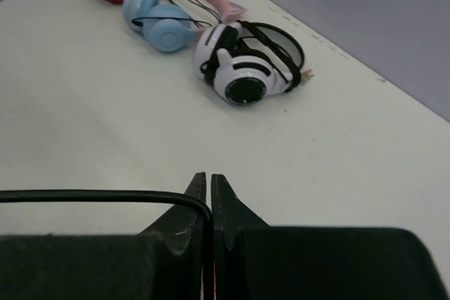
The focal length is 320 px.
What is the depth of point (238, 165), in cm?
49.3
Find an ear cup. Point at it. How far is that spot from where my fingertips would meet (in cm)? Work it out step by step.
Where the fingertips would meet: pixel (207, 178), depth ~ 14.9 cm
Ear cup: pixel (169, 35), depth ~ 55.0 cm
Ahead = object depth - fingertip depth = 55.0 - 14.9 = 40.1 cm
Right of the fingertips ~ -7.1 cm
Down from the fingertips ~ -18.5 cm
Total distance = sqrt(ahead**2 + right**2 + down**2) = sqrt(40.1**2 + (-7.1)**2 + (-18.5)**2) = 44.7 cm
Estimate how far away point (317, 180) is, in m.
0.490
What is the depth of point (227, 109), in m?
0.543
